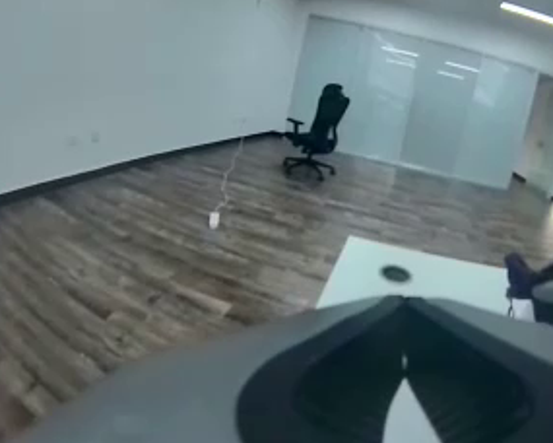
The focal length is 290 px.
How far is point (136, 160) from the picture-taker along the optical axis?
2864 millimetres

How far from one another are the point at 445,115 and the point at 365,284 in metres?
4.555

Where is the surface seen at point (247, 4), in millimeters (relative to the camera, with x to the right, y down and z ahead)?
(-553, -2593, 3174)

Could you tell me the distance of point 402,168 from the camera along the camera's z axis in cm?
430.2

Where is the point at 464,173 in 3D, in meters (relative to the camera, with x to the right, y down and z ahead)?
(3.031, -0.707, 4.080)

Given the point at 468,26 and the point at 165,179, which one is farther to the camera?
the point at 468,26

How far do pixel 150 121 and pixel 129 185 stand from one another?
0.695 m

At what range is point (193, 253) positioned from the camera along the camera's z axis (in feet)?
6.064

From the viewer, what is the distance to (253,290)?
5.295 feet

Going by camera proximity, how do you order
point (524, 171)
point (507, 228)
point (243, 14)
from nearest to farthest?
point (507, 228), point (243, 14), point (524, 171)

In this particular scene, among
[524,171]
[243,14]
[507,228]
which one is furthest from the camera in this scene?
[524,171]

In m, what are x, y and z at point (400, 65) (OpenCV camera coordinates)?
(1.825, -2.467, 3.889)

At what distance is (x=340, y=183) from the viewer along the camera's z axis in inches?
127.30

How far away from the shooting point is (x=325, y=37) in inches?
166.15

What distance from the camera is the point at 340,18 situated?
3998 mm

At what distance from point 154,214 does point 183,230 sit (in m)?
0.281

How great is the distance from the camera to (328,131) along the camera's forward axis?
3155 millimetres

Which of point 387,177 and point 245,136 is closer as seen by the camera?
point 387,177

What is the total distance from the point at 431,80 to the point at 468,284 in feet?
14.788

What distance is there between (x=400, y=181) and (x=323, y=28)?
114.20 inches

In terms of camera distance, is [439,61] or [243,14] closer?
[243,14]

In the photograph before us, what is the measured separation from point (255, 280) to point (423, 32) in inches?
173.13

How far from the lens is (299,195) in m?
2.800
